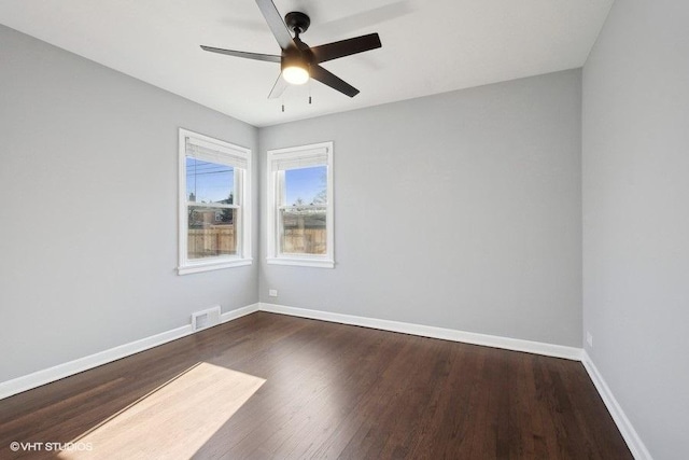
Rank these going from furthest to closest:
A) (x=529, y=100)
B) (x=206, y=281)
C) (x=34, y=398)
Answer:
(x=206, y=281) → (x=529, y=100) → (x=34, y=398)

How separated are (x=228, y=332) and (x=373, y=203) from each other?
2.33 m

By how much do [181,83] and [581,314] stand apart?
4.54 m

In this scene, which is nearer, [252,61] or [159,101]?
[252,61]

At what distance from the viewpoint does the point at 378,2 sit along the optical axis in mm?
2082

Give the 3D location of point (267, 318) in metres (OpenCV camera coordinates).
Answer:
(-1.06, 1.22, 4.28)

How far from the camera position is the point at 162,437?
186 cm

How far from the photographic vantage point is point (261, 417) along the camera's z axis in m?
2.05

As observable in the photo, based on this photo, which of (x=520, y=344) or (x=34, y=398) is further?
(x=520, y=344)

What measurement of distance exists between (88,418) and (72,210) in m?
1.66

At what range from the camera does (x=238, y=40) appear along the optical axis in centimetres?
251

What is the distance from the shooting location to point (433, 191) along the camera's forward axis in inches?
138

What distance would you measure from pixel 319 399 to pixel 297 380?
0.34m

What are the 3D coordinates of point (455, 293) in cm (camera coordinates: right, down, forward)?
(122, 70, 340)

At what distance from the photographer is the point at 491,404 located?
2205 mm

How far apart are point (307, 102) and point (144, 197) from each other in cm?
207

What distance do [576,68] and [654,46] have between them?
1611 mm

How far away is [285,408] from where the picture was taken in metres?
2.15

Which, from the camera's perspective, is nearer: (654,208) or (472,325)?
(654,208)

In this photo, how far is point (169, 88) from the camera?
335 centimetres

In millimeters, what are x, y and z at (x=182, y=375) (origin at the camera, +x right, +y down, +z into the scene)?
(-1385, 1242, 2652)

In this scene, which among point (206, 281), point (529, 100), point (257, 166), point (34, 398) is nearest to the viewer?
point (34, 398)

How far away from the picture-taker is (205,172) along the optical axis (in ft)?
13.0
